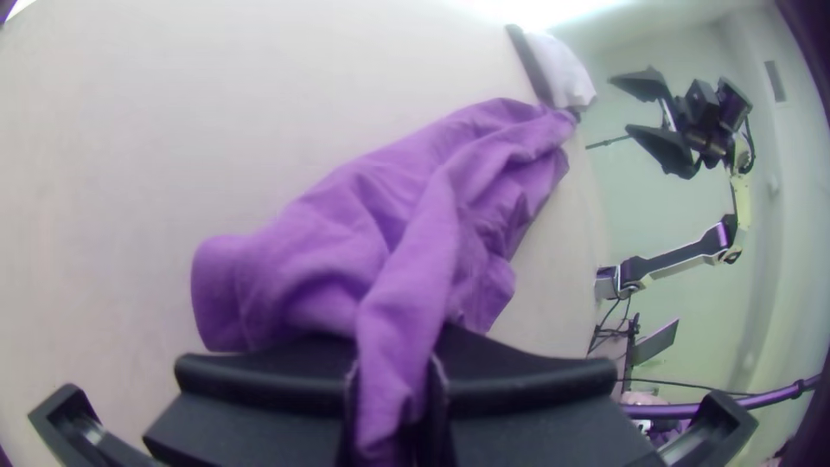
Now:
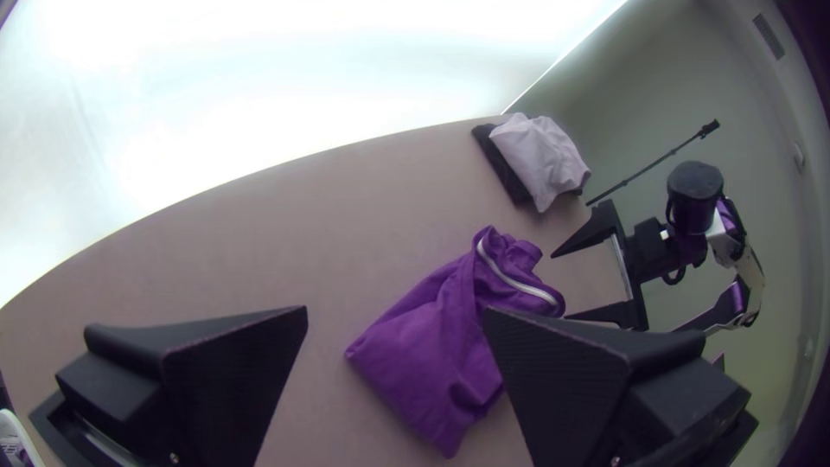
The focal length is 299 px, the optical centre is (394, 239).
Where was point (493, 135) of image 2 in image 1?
[526, 32]
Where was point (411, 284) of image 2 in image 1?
[470, 100]
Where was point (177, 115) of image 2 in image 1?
out of view
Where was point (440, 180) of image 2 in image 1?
[485, 41]
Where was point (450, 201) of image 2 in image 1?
[493, 60]
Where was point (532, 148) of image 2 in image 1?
[558, 53]
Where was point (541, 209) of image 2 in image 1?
[559, 105]
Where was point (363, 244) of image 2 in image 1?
[432, 47]
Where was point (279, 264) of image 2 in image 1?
[358, 22]
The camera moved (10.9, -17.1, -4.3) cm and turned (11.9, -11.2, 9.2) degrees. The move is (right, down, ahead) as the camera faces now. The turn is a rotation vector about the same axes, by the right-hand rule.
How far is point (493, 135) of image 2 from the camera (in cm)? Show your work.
Same point in image 1: (526, 32)
Lens distortion: too large to triangulate
Estimated depth ≈ 52.5 cm
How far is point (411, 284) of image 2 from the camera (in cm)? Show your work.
Same point in image 1: (470, 100)
Lens distortion: too large to triangulate
Estimated depth ≈ 36.6 cm
